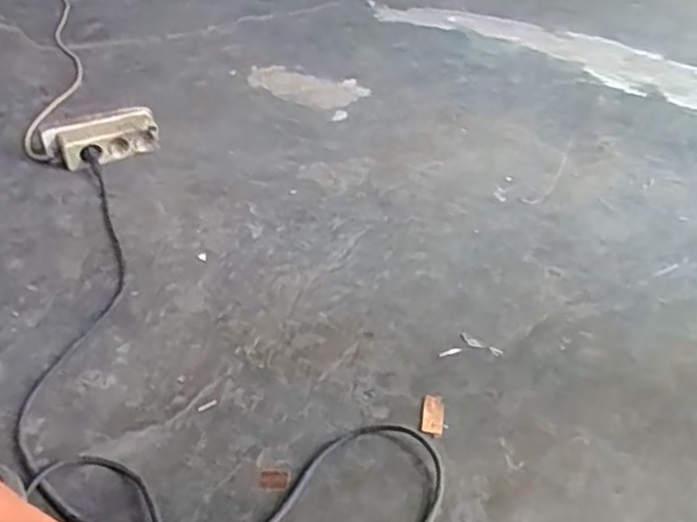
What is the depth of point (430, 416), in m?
0.689
